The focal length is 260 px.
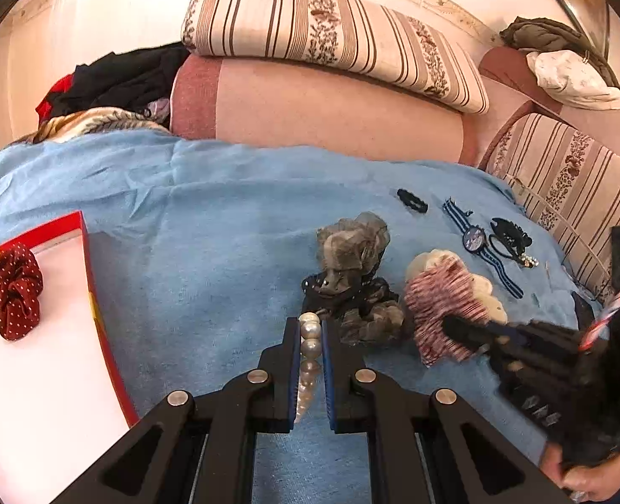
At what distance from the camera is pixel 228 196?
0.296m

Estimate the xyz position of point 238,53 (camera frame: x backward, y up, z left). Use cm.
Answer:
(-37.6, 37.9, 13.7)

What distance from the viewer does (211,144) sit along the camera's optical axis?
0.415m

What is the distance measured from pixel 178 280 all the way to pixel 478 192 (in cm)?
62.0

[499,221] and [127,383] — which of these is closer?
[127,383]

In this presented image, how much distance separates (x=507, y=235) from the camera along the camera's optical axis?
38.2 centimetres

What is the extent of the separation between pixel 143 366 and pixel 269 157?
1.194 feet

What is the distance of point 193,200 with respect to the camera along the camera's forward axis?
10.88 inches

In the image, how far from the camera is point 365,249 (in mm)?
176

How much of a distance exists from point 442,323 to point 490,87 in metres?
0.954

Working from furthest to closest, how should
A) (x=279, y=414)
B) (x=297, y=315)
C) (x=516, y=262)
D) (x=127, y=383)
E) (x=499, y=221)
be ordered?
(x=499, y=221)
(x=516, y=262)
(x=297, y=315)
(x=127, y=383)
(x=279, y=414)

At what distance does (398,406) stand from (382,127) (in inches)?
22.97

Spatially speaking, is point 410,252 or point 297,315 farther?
point 410,252

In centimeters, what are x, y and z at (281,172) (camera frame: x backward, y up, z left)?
(-37.3, 11.9, 4.3)

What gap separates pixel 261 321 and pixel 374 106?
1.689 ft

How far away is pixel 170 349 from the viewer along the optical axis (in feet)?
0.512

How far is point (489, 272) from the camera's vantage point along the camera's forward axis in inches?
12.46

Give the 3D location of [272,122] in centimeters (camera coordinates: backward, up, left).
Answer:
(-46.8, 25.6, 7.5)

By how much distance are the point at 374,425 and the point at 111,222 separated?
0.302 metres

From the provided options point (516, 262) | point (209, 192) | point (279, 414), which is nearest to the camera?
point (279, 414)

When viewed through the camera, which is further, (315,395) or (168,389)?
(315,395)

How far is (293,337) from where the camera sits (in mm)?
102

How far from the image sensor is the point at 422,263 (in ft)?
0.793
